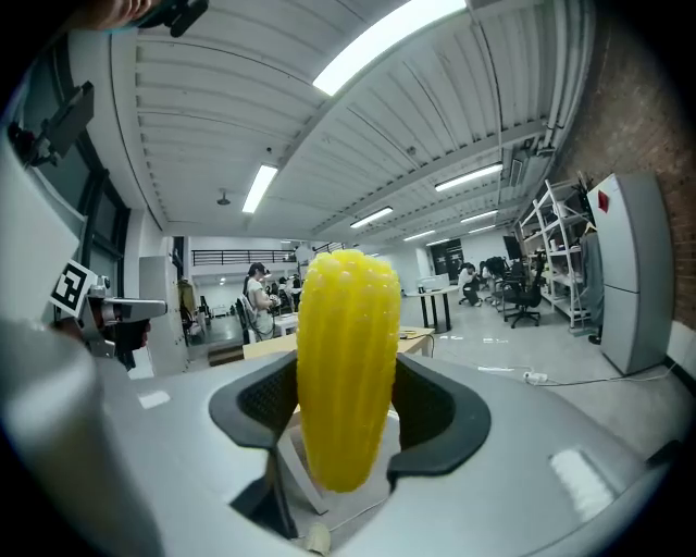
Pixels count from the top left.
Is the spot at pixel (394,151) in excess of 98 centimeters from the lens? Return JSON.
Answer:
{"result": true}
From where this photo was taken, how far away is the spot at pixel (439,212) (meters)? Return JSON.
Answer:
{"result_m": 4.208}
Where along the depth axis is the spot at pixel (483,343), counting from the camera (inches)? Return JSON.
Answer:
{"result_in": 70.1}
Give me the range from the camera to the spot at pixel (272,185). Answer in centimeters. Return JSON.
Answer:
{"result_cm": 205.4}
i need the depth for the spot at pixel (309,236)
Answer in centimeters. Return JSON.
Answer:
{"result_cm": 449.8}
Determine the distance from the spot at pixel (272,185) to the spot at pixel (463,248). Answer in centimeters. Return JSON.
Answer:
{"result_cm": 539.8}
